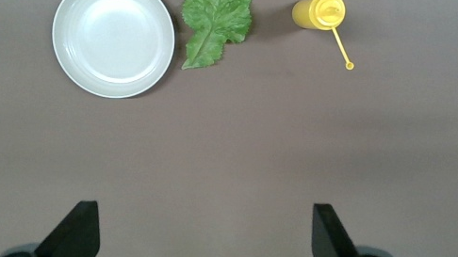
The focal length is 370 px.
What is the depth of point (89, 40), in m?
0.610
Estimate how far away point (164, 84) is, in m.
0.630
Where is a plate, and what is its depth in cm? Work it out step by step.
Location: (112, 25)
Edge pixels: (53, 36), (173, 36)
Apparent size = 173 − 53 = 120 px
Physical size ≈ 20.1 cm
Distance from the camera = focal length × physical size / apparent size = 370 × 20.1 / 120 = 62.0 cm
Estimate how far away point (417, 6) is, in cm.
60.6
